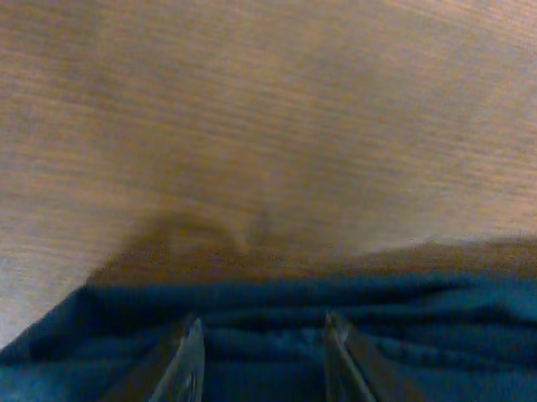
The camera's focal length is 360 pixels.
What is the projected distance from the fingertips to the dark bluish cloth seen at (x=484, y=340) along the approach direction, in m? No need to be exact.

0.04 metres

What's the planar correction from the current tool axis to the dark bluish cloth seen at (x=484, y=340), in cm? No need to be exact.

right by 9 centimetres / down by 4 centimetres

